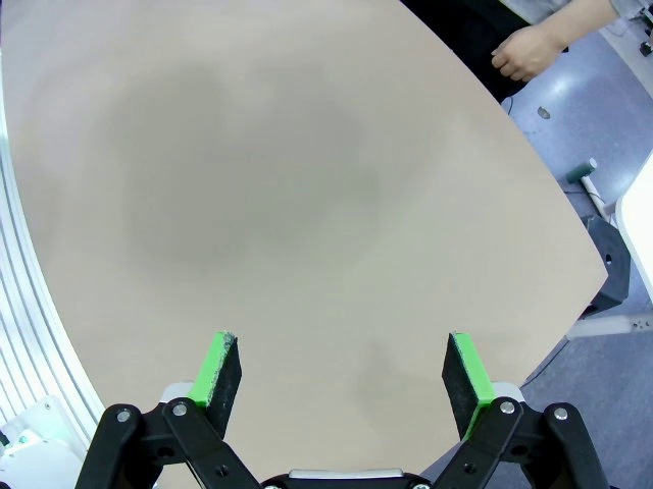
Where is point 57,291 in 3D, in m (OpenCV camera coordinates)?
(-0.288, 0.042, 0.318)

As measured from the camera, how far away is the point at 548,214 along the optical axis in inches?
16.29

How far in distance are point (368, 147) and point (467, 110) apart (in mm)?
156

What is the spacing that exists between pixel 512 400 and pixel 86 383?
0.539 m

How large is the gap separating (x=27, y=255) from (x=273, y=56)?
487 mm

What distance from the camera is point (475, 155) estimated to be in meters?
0.416

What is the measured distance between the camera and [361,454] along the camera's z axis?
12.70 inches

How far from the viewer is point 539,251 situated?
0.399 meters

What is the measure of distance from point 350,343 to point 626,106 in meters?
2.674

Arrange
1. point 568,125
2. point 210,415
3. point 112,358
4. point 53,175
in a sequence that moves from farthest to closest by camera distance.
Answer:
point 568,125 → point 53,175 → point 112,358 → point 210,415

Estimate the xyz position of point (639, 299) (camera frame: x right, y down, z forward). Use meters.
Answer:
(1.595, 0.237, 1.388)

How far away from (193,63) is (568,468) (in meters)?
0.497

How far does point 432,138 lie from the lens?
413 millimetres

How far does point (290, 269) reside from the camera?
357 millimetres

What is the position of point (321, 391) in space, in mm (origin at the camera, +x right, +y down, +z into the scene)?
(-5, 132, 333)

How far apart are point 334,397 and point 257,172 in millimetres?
240

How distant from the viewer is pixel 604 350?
1.307 meters

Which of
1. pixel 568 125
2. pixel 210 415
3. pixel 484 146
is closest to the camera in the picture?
pixel 210 415

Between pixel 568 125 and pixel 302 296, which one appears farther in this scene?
pixel 568 125

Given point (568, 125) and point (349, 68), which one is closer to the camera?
point (349, 68)

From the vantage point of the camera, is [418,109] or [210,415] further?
[418,109]

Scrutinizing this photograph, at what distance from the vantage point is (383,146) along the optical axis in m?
0.401

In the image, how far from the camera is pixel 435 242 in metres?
0.382
